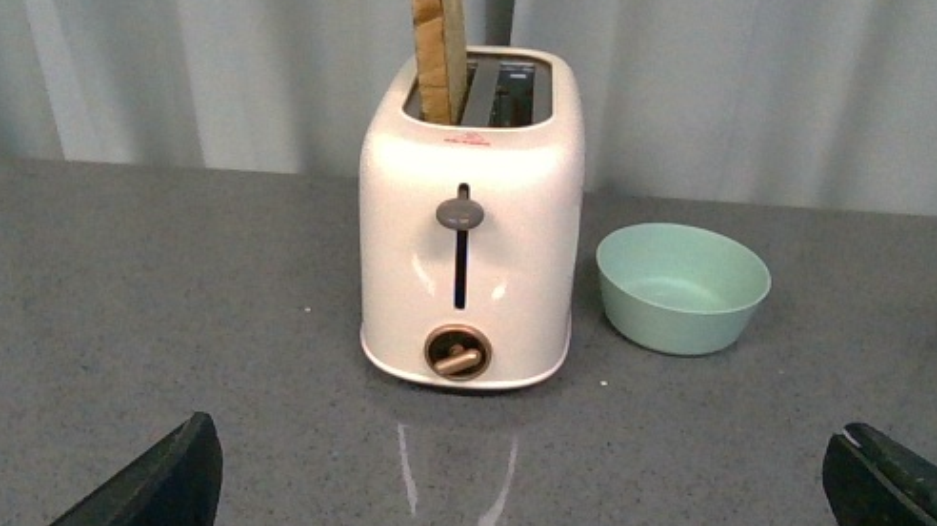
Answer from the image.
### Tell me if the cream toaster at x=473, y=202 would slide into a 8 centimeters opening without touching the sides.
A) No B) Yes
A) No

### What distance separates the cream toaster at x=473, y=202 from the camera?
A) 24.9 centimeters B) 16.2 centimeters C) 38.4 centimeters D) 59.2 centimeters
C) 38.4 centimeters

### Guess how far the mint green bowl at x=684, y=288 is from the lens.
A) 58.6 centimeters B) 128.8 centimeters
A) 58.6 centimeters

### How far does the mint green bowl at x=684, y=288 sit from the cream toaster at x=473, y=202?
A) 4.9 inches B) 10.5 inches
B) 10.5 inches

